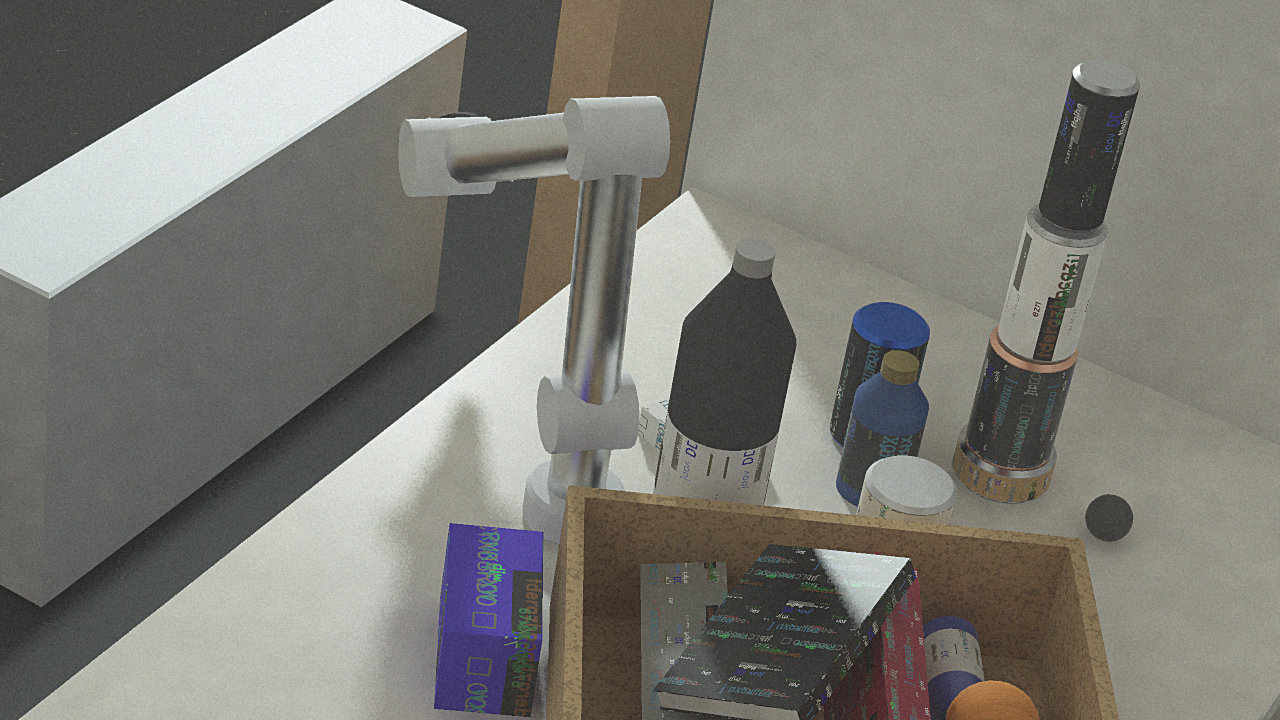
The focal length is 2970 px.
How far does the spot at (597,592) lie from the point of view of this shot, in m? Roughly is fine. 2.3 metres
How far off is the can at (1088,145) from the ball at (1109,518), in m? Roughly is fine. 0.3 metres
At what distance from the camera does the can at (1088,145) appear, in m? Roughly is fine. 2.3 metres
Say which is more distant from the camera: the box at (490,620) or the spot at (118,300). The spot at (118,300)
depth of the spot at (606,589)
Measure in m. Roughly is fine. 2.3 metres
What depth does the camera see the ball at (1109,518) at, in m? Roughly is fine. 2.5 metres
